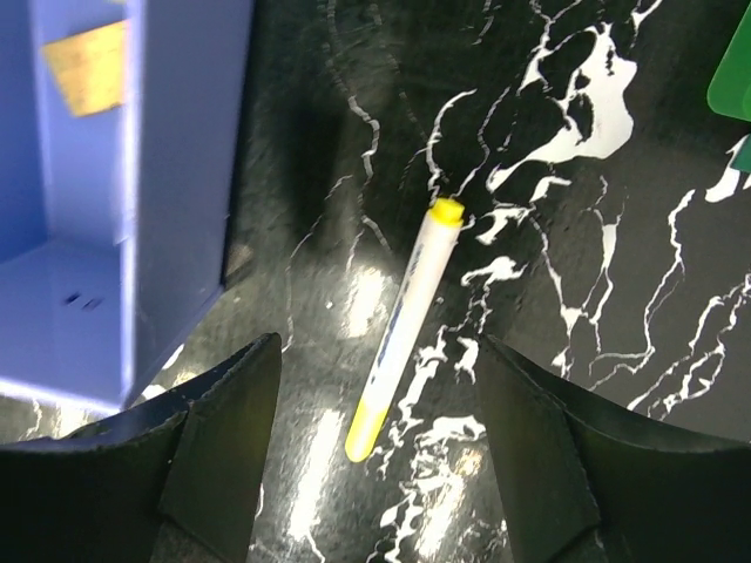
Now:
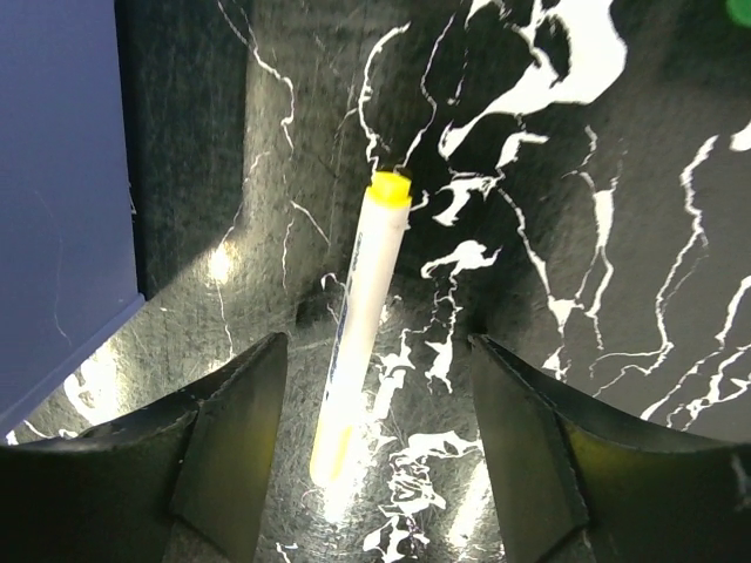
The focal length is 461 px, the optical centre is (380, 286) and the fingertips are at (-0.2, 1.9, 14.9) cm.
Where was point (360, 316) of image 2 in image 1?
[410, 312]
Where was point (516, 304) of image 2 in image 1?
[535, 310]
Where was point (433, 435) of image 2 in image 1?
[455, 419]
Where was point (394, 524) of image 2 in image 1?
[411, 501]
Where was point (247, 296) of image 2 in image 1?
[313, 291]
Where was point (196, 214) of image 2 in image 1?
[281, 220]
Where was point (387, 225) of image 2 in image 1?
[444, 240]
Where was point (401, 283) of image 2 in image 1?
[445, 288]
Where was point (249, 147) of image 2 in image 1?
[335, 171]
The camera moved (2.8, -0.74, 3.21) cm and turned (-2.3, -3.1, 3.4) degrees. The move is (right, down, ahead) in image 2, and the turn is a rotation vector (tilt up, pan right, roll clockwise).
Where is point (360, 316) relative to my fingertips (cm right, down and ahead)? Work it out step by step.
Match in image 1: (410, 312)
Lens distortion: small
Without the rotation = (410, 312) rotated by (2.3, 3.1, -3.4) degrees = (436, 291)
Parallax in x = 436 - 360 = 76 px
Pixels from centre = 436 - 380 = 56 px
Depth = (focal length · move right - pixels from centre · move ahead) / parallax = (461 · 2.8 - 56 · 3.21) / 76 = (1290.8 - 179.76) / 76 = 1111.04 / 76 = 14.6 cm
Right of the camera = (x - centre x) · depth / focal length = (360 - 380) · 14.6 / 461 = -0.6 cm
Down from the camera = (y - centre y) · depth / focal length = (316 - 286) · 14.6 / 461 = 1.0 cm
From the fingertips = (right, down, depth) - fingertips = (-0.6, 1.0, 14.6) - (-0.2, 1.9, 14.9) = (-0.4, -0.9, -0.3) cm
Would the fingertips close on that exact spot? maybe
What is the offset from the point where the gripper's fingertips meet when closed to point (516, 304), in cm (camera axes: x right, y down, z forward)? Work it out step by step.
Match in image 1: (535, 310)
Lens distortion: small
Without the rotation = (535, 310) rotated by (2.3, 3.1, -3.4) degrees = (564, 282)
Parallax in x = 564 - 516 = 48 px
Pixels from centre = 564 - 380 = 184 px
Depth = (focal length · move right - pixels from centre · move ahead) / parallax = (461 · 2.8 - 184 · 3.21) / 48 = (1290.8 - 590.64) / 48 = 700.16 / 48 = 14.6 cm
Right of the camera = (x - centre x) · depth / focal length = (516 - 380) · 14.6 / 461 = 4.3 cm
Down from the camera = (y - centre y) · depth / focal length = (304 - 286) · 14.6 / 461 = 0.6 cm
From the fingertips = (right, down, depth) - fingertips = (4.3, 0.6, 14.6) - (-0.2, 1.9, 14.9) = (4.5, -1.3, -0.3) cm
Would the fingertips close on that exact spot? maybe
